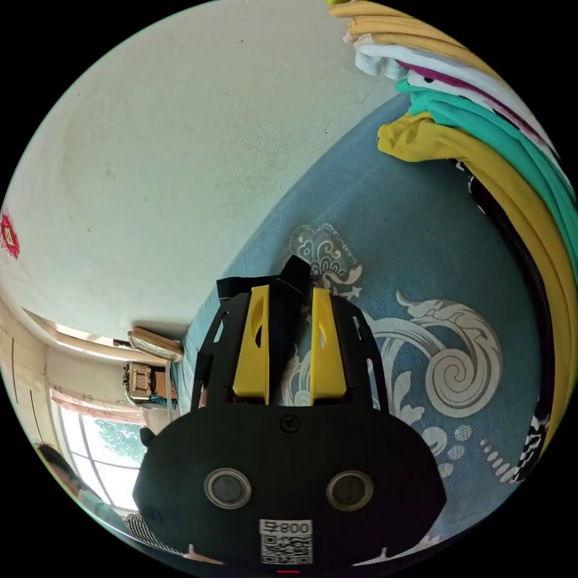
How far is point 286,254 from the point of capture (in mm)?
328

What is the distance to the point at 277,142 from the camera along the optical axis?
27.4 centimetres

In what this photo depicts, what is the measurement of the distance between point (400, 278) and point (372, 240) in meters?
0.063

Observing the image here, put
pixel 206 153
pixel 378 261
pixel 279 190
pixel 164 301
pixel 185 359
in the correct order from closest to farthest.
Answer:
pixel 378 261
pixel 206 153
pixel 279 190
pixel 164 301
pixel 185 359

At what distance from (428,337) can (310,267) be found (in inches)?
7.44

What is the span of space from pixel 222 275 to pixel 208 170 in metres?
0.386

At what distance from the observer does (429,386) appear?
0.379 ft

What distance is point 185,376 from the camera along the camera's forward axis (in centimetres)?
96.4

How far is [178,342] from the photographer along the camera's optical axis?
1.119m

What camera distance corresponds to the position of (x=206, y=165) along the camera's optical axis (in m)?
0.282

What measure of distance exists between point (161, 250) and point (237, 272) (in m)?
0.276

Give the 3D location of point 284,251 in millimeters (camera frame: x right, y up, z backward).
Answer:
(-14, 84, -336)

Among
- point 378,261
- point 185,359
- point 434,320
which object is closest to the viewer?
point 434,320

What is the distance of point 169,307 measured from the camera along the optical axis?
29.06 inches

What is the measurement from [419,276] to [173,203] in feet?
1.701

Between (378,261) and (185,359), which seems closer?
(378,261)

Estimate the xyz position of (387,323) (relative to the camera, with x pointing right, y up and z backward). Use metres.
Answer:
(0.105, -0.032, -0.166)

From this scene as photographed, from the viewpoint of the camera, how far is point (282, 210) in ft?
1.242

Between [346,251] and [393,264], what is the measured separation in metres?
0.071

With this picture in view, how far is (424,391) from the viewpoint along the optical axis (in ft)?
0.386

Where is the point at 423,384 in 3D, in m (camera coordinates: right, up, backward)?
(0.130, -0.089, -0.121)

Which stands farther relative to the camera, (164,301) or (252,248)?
(164,301)

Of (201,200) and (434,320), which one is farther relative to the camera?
(201,200)
